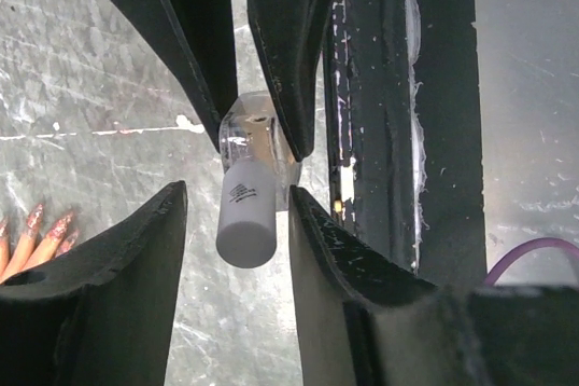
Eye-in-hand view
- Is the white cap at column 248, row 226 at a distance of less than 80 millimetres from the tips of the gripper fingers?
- Yes.
